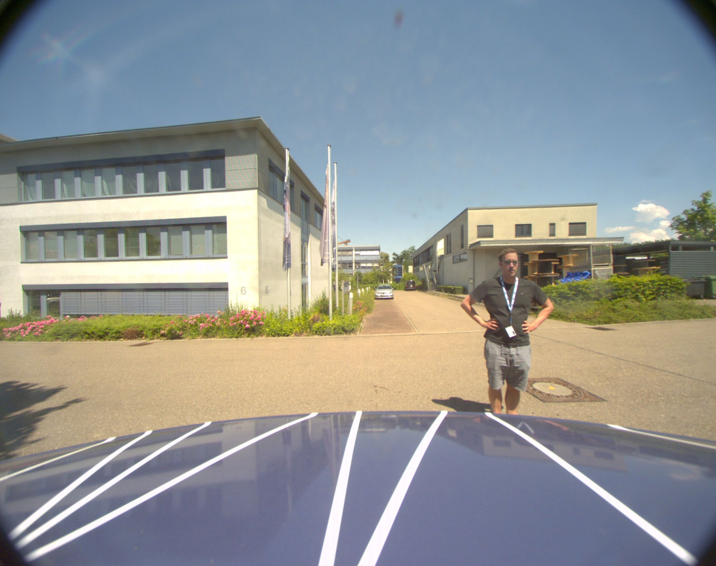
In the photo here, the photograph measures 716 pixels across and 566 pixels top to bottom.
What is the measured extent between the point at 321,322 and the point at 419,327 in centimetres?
372

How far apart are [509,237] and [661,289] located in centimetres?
1752

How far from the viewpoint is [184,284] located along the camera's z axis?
12.5 metres

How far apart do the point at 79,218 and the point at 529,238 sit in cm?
3452

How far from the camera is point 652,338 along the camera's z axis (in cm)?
663

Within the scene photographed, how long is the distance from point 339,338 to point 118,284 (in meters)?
12.9

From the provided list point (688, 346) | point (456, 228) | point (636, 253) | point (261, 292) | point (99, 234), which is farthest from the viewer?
point (456, 228)

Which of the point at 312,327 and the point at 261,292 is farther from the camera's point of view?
the point at 261,292

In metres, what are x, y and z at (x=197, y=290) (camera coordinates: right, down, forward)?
(-8.00, 0.21, 12.43)

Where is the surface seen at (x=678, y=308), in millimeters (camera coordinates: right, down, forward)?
(11477, 809, 9045)

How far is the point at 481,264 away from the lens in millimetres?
26340

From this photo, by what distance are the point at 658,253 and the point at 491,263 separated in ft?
38.2

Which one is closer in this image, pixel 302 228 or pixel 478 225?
pixel 302 228

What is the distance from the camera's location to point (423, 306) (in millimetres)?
16864

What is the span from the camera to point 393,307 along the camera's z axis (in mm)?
16816

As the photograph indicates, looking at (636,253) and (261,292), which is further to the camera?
(636,253)

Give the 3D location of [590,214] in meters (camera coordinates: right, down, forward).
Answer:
(23.18, -7.12, 25.25)

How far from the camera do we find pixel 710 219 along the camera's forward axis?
63.4ft

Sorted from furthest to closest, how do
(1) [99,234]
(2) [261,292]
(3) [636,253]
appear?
(3) [636,253], (1) [99,234], (2) [261,292]

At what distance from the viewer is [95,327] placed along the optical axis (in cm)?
939

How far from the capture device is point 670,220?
21.6 metres

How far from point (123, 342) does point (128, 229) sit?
7561 millimetres

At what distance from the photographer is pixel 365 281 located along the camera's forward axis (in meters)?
49.9
